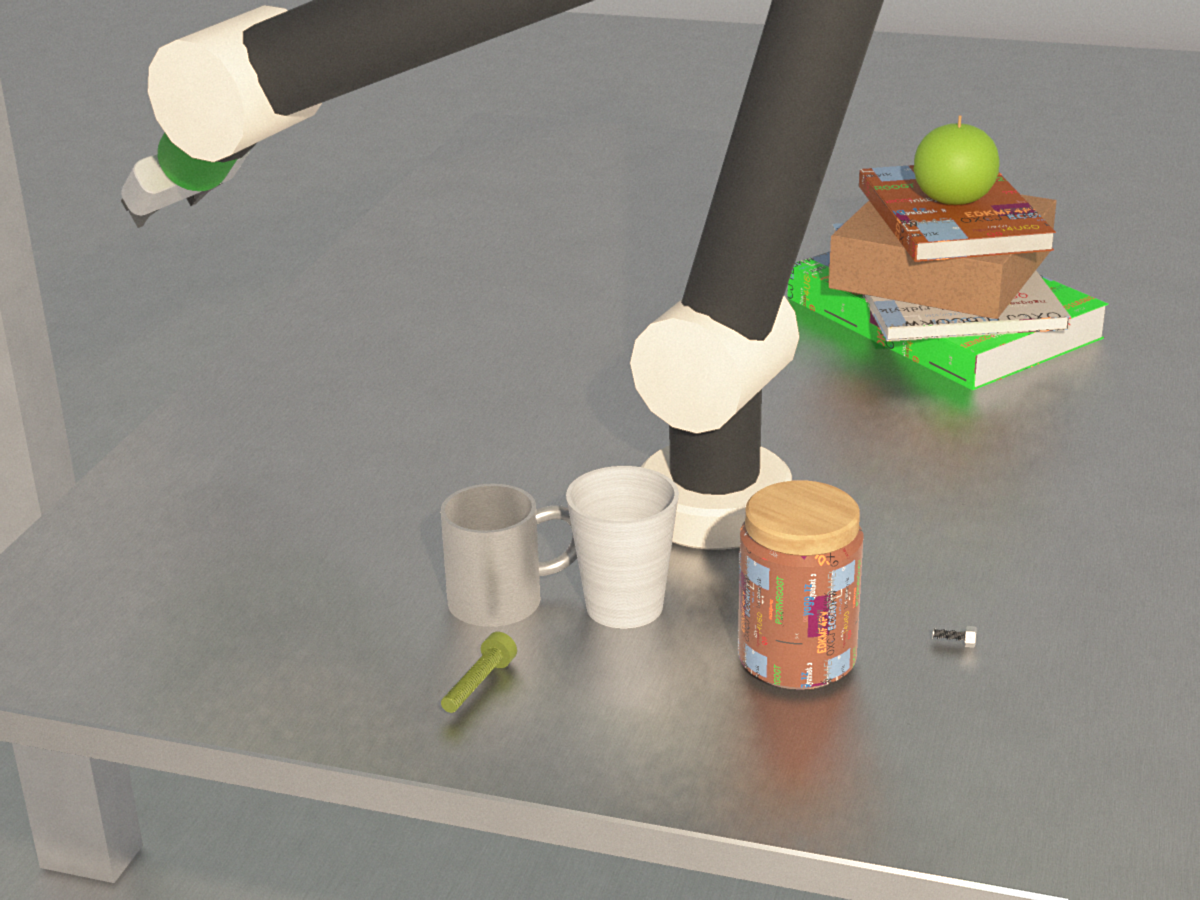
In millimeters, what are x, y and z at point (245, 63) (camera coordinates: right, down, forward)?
(-250, -272, 1299)

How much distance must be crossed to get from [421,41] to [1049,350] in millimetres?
667

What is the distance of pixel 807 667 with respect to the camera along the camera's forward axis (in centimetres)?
120.0

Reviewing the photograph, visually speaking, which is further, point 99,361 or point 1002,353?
point 99,361

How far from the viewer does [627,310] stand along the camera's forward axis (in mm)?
1739

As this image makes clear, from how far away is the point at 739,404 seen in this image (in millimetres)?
1303

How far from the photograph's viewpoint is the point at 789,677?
120.5cm

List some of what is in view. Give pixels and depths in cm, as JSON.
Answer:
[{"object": "cup", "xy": [623, 548], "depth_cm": 123.9}, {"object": "book", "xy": [954, 224], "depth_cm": 160.3}]

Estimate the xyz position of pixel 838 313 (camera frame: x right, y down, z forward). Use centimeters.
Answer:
(22.0, -12.6, 169.9)

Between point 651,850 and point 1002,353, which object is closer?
point 651,850

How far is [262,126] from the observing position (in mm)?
1321

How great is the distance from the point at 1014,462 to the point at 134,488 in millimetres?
701

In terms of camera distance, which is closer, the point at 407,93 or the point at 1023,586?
the point at 1023,586

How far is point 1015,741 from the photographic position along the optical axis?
1163mm

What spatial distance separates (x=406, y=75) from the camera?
529.8 cm

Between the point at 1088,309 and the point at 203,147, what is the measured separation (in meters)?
0.788

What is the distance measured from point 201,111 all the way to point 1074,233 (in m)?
0.951

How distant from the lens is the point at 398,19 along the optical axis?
49.04 inches
